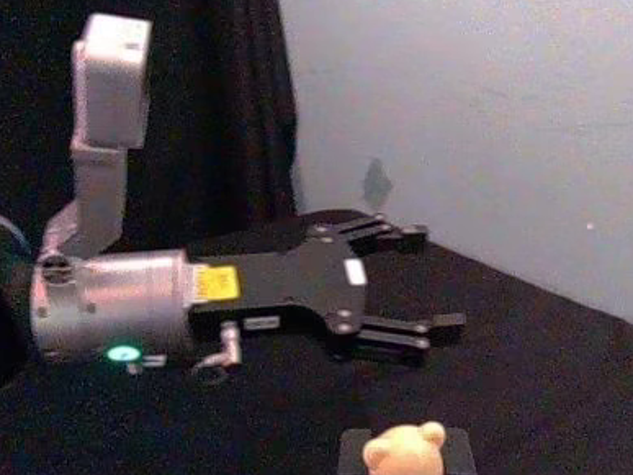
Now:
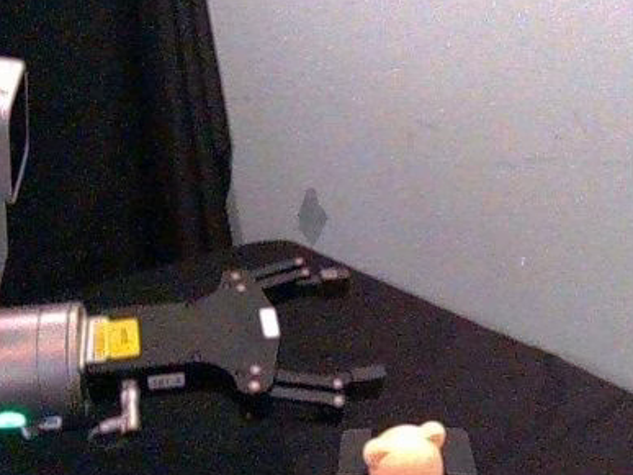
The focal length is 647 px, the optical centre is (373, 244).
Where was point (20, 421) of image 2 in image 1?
[133, 355]
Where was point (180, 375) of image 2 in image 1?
[275, 318]
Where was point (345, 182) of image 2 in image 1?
[412, 152]
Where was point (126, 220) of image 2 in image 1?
[198, 192]
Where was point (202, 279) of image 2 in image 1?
[272, 246]
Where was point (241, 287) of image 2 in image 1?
[327, 239]
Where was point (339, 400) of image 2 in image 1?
[423, 343]
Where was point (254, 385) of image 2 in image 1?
[344, 327]
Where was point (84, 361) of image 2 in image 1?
[189, 302]
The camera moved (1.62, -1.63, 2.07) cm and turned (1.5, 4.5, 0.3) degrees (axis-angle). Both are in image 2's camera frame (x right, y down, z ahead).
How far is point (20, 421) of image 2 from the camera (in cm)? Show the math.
Match in image 1: (133, 355)
Lens distortion: small
Corrected for the turn = (133, 355) rotated by (-1.5, -4.5, -0.3) degrees = (73, 378)
Disparity in x = 73 − 20 = 53 px
Pixels from centre = 73 − 373 = -300 px
Depth = (focal length × move right − pixels from centre × move ahead) / disparity = (647 × 1.62 − (-300) × 2.07) / 53 = (1048.14 − (-621)) / 53 = 1669.14 / 53 = 31.5 cm
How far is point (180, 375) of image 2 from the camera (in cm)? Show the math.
Match in image 1: (275, 318)
Lens distortion: small
Corrected for the turn = (275, 318) rotated by (-1.5, -4.5, -0.3) degrees = (222, 337)
Disparity in x = 222 − 180 = 42 px
Pixels from centre = 222 − 373 = -151 px
Depth = (focal length × move right − pixels from centre × move ahead) / disparity = (647 × 1.62 − (-151) × 2.07) / 42 = (1048.14 − (-312.57)) / 42 = 1360.71 / 42 = 32.4 cm
